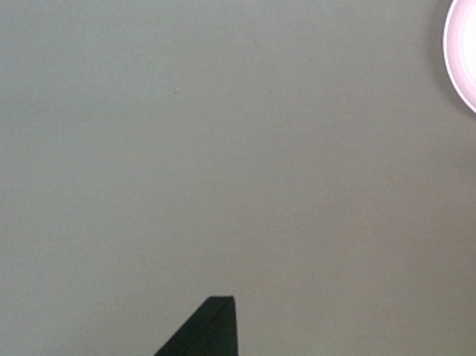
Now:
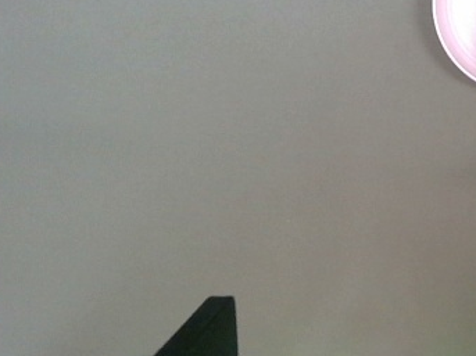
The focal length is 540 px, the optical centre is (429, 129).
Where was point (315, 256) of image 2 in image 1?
[318, 283]
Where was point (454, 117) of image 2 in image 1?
[461, 150]
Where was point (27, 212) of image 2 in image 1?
[30, 230]
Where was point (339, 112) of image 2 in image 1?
[346, 143]
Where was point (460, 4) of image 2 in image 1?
[471, 41]
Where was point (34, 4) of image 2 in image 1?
[42, 26]
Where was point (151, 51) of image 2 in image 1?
[160, 76]
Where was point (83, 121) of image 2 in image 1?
[89, 142]
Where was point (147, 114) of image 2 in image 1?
[154, 138]
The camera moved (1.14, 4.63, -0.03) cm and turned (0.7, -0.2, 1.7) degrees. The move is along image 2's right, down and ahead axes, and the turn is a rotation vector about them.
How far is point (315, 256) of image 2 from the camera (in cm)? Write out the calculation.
In image 1: (318, 283)
Lens distortion: small
Corrected for the turn = (318, 283) rotated by (-0.7, 0.2, -1.7) degrees = (324, 293)
Shift in y = 293 − 256 = 37 px
Pixels from centre = 293 − 129 = 164 px
Depth = (focal length × move down − pixels from centre × move ahead) / shift = (540 × 4.63 − 164 × (-0.03)) / 37 = (2500.2 − (-4.92)) / 37 = 2505.12 / 37 = 67.7 cm
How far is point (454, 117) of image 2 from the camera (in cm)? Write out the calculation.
In image 1: (461, 150)
Lens distortion: small
Corrected for the turn = (461, 150) rotated by (-0.7, 0.2, -1.7) degrees = (464, 156)
Shift in y = 156 − 117 = 39 px
Pixels from centre = 156 − 129 = 27 px
Depth = (focal length × move down − pixels from centre × move ahead) / shift = (540 × 4.63 − 27 × (-0.03)) / 39 = (2500.2 − (-0.81)) / 39 = 2501.01 / 39 = 64.1 cm
